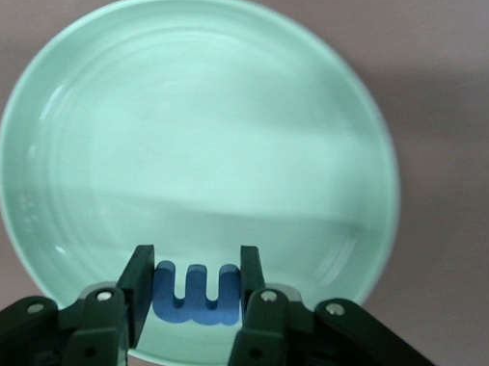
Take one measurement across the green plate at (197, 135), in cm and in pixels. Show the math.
Actual span ≈ 19.6 cm
Edge pixels: (16, 251), (369, 94)
Apparent span = √((369 − 16)² + (251 − 94)²) = 386 px
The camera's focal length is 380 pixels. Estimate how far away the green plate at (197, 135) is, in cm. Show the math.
Depth = focal length × actual span ÷ apparent span = 380 × 19.6 ÷ 386 = 19.3 cm
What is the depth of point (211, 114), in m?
0.19
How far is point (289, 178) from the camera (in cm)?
19.6
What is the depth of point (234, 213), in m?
0.20
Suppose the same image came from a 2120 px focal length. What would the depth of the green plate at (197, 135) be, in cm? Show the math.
Depth = focal length × actual span ÷ apparent span = 2120 × 19.6 ÷ 386 = 107.6 cm
